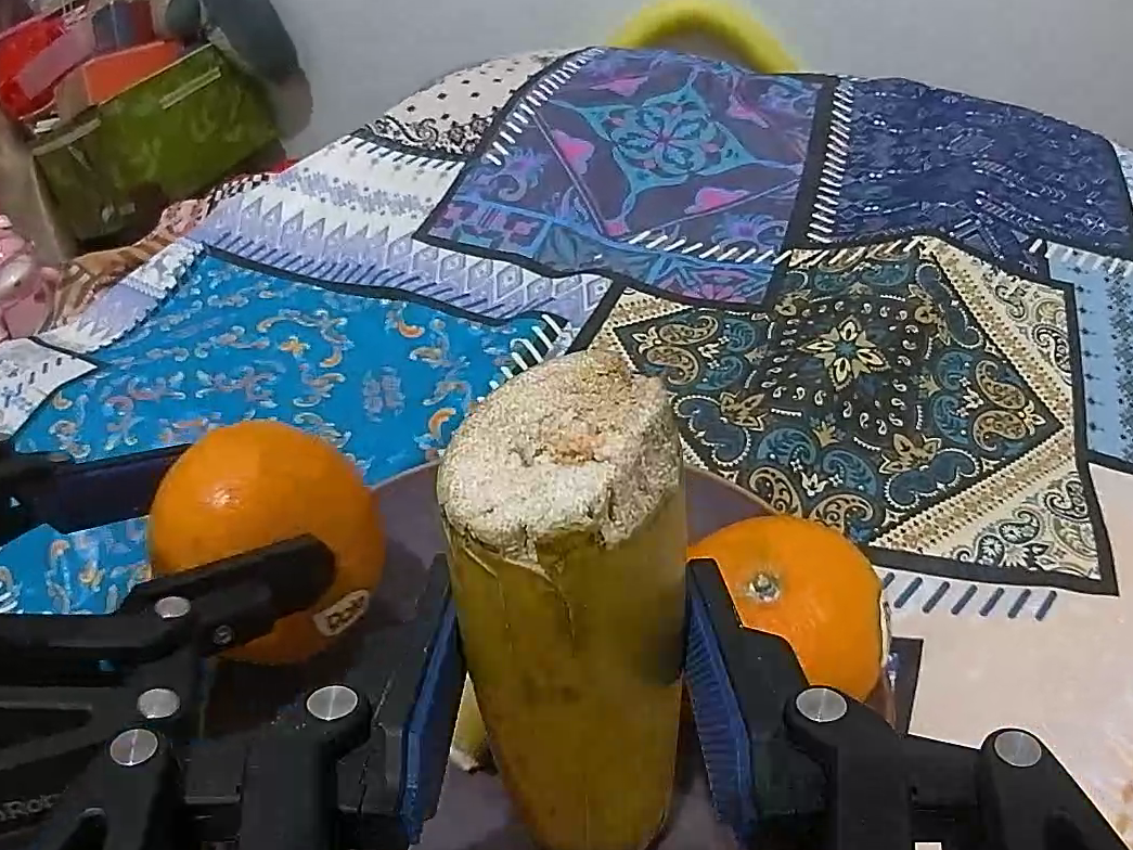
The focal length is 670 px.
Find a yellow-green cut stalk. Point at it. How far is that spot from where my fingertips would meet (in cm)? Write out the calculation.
Where the fingertips would meet: at (574, 601), depth ≈ 12.9 cm
Yellow-green cut stalk: at (568, 620), depth ≈ 8.7 cm
Forward = object depth - fingertip depth = 8.7 - 12.9 = -4.2 cm
Right of the fingertips ≈ -0.1 cm
Down from the fingertips ≈ -0.9 cm
Total distance = sqrt(forward^2 + right^2 + down^2) = sqrt((-4.2)^2 + (-0.1)^2 + (-0.9)^2) = 4.3 cm
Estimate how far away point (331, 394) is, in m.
0.292
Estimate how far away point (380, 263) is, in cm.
35.3
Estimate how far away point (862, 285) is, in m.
0.282
